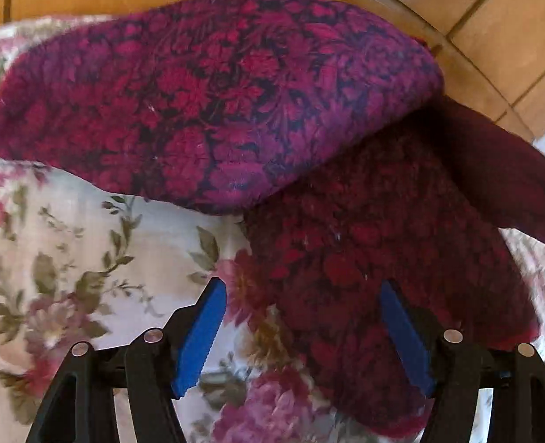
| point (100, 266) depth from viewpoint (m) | 0.120 |
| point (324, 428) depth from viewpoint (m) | 0.114 |
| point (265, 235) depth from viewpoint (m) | 0.159 |
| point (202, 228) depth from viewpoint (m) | 0.153 |
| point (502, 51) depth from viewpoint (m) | 0.322 |
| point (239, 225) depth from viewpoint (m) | 0.164 |
